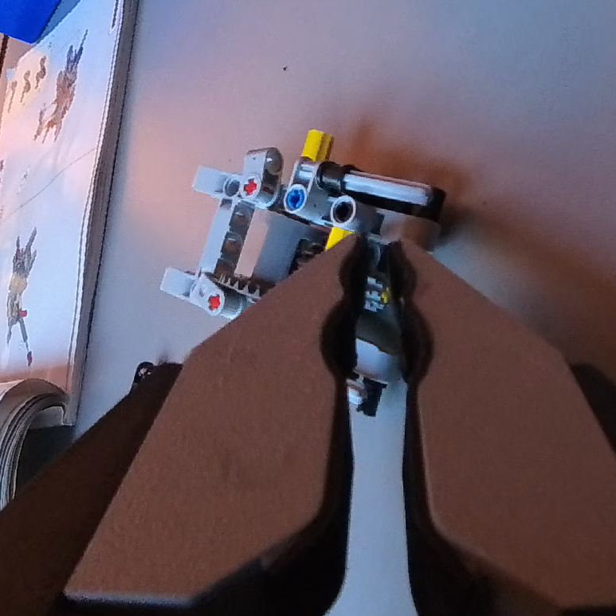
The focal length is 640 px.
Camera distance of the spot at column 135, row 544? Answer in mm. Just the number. 73
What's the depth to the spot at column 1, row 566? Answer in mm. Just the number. 72
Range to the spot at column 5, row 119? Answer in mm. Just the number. 497
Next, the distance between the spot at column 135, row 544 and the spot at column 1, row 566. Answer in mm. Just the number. 13
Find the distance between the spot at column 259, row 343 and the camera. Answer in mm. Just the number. 101
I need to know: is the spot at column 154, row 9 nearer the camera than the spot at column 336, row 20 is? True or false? False
